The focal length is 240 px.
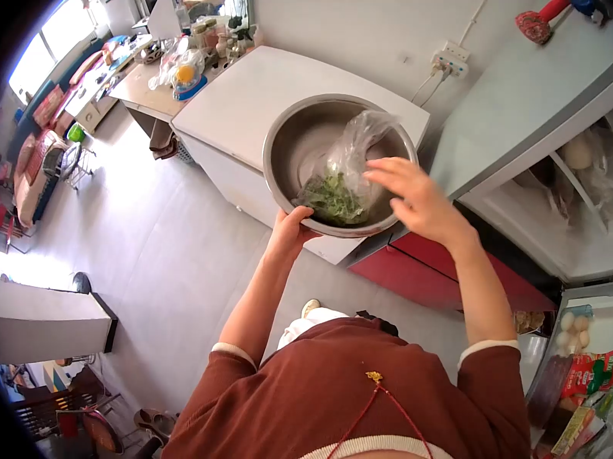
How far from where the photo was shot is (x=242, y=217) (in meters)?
1.46

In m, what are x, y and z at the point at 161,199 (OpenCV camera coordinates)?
(-1.080, -0.229, 1.497)

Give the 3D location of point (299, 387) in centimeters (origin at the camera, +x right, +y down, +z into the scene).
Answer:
(-1.1, 15.1, 19.1)

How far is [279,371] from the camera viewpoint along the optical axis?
9.18 inches

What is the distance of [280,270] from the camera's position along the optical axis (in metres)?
0.40

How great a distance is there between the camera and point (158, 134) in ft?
3.80

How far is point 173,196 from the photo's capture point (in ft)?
4.91

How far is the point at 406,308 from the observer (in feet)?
4.96

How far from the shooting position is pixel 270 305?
39.6cm

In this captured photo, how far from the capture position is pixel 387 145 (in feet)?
1.81

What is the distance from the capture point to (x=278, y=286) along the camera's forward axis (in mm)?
404

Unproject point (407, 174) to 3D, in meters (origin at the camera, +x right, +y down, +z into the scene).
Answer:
(0.132, -0.075, 0.285)
